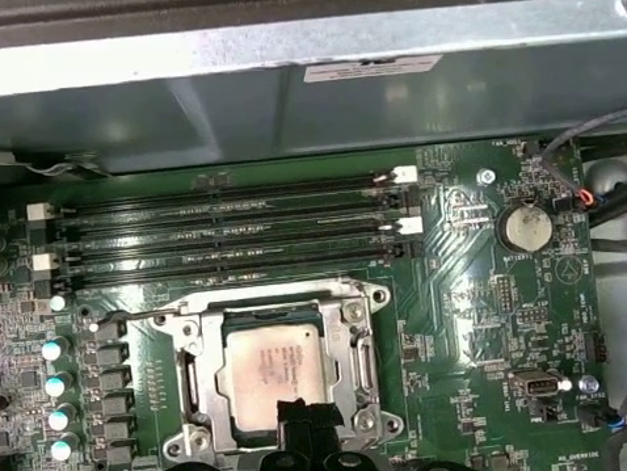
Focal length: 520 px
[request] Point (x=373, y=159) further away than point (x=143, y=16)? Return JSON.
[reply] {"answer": true}
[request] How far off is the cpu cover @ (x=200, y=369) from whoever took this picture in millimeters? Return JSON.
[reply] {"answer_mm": 213}
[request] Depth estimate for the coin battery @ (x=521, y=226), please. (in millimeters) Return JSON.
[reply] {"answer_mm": 227}
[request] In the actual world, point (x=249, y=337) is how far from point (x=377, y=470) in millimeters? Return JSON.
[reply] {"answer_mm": 113}
